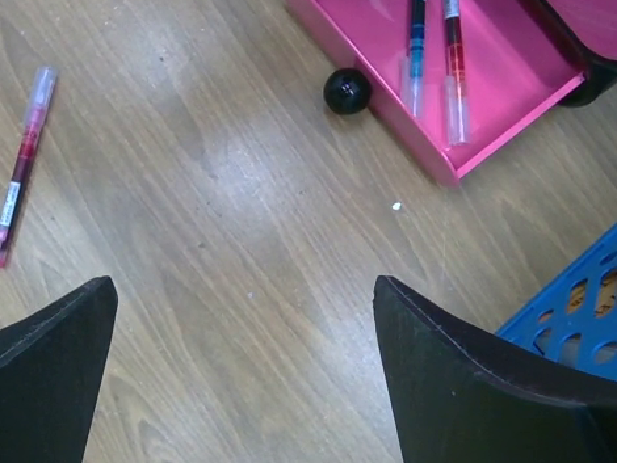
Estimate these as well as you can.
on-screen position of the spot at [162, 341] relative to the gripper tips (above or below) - Below
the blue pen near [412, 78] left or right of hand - Right
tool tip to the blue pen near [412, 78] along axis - 21.3 cm
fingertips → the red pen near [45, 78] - 28.0 cm
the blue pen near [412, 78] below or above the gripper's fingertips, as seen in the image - Above
